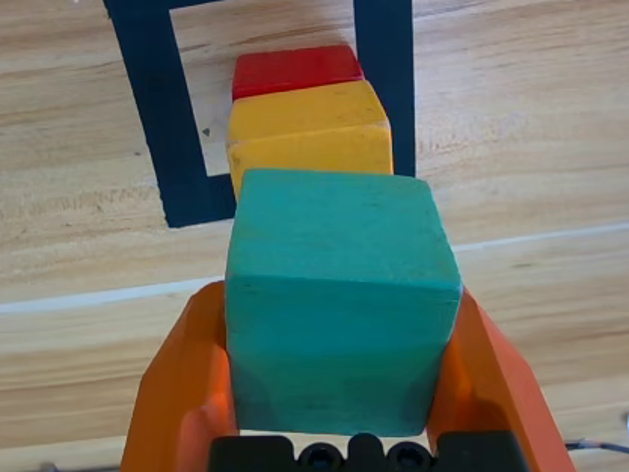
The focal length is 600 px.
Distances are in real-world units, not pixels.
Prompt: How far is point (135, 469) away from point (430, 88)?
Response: 176 millimeters.

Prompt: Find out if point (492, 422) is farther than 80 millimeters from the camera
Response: Yes.

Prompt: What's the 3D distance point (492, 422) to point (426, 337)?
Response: 19 millimeters.

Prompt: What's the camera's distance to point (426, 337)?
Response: 109 millimeters.

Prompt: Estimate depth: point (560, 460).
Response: 89 millimeters.

